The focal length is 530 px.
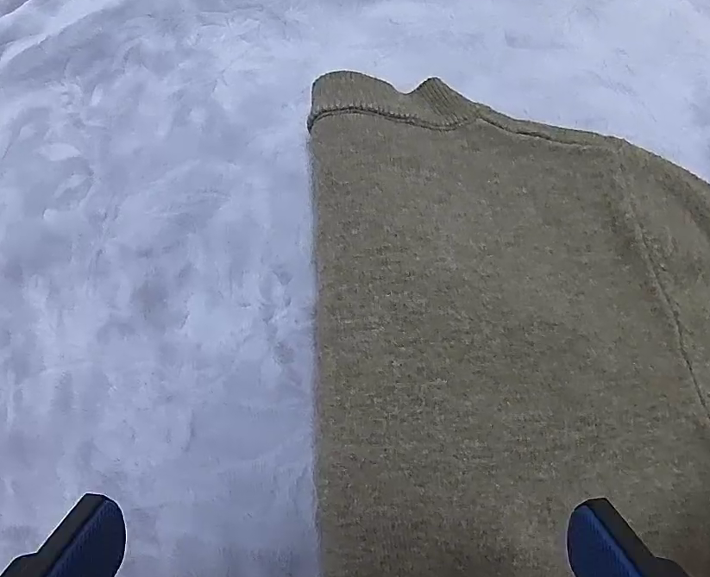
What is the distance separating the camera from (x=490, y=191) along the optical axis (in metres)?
0.248

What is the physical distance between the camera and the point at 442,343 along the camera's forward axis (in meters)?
0.206

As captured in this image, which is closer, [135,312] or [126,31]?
[135,312]

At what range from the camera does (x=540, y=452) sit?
194 millimetres

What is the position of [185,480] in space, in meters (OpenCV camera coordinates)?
(-0.077, 0.086, 0.223)

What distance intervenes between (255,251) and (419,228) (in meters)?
0.087

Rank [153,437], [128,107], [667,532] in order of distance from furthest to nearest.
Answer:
[128,107]
[153,437]
[667,532]

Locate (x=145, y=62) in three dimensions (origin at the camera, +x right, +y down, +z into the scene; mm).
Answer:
(-131, -147, 301)

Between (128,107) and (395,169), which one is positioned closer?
(395,169)

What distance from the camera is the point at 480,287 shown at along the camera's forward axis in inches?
8.52

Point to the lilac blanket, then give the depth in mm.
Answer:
(38, 191), 273 mm

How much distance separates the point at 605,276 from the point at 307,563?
0.615ft

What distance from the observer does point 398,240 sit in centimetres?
22.3

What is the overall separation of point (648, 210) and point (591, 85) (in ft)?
0.380

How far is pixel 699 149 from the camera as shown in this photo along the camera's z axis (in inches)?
11.75

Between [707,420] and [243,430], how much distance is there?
0.216m

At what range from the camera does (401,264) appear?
21.8cm

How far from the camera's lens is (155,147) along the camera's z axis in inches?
11.12

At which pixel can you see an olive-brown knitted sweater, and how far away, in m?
[512,363], 0.206 m
